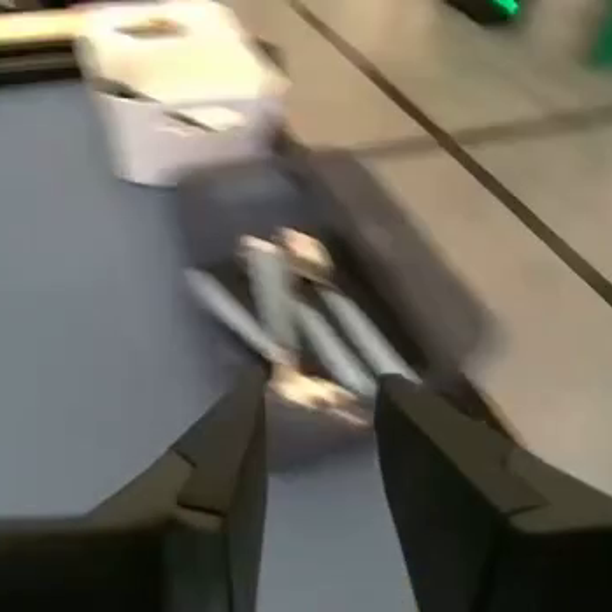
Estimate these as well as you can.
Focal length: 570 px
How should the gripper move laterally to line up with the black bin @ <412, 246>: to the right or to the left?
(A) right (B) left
(A) right
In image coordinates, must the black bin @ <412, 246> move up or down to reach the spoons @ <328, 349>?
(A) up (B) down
(B) down
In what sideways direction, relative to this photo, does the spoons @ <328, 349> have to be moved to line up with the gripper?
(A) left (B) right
(A) left
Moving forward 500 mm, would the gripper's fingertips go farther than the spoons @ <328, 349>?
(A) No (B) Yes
(B) Yes
